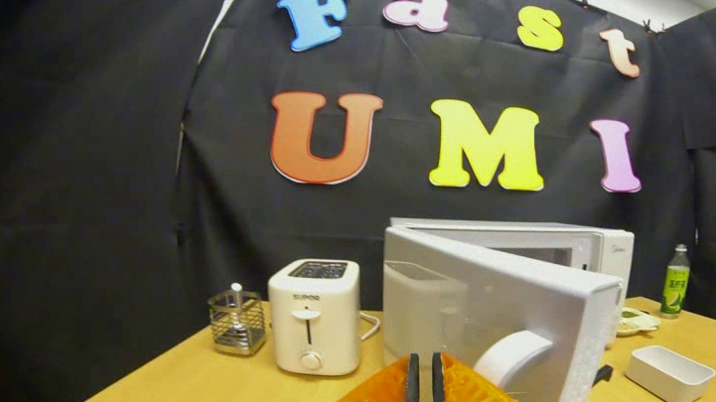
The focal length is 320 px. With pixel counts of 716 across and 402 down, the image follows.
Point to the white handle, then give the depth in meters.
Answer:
[507, 357], 0.112 meters

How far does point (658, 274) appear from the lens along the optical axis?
0.707m

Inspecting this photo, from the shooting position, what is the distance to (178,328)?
81.3 centimetres

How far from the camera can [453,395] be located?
0.093m

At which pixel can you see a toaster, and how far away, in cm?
(315, 316), 37.0 cm

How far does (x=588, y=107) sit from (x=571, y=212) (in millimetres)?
436

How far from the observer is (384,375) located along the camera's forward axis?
4.46 inches

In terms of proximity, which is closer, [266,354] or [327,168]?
[266,354]

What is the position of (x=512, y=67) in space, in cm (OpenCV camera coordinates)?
(47.6, -51.2, 86.9)

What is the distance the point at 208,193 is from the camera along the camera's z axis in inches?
35.07

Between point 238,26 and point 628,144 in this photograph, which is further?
point 238,26

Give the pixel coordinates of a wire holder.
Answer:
(237, 322)

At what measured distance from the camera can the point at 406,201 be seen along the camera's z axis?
850mm

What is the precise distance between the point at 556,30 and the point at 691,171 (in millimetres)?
853

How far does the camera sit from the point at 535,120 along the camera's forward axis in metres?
0.842

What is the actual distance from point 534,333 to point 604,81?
1.205m

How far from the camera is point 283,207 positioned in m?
0.875

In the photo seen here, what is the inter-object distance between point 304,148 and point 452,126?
42.7cm

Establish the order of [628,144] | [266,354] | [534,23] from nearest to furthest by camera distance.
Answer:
[266,354], [628,144], [534,23]

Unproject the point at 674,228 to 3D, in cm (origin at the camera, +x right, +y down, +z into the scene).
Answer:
(112.4, 9.6, 71.3)
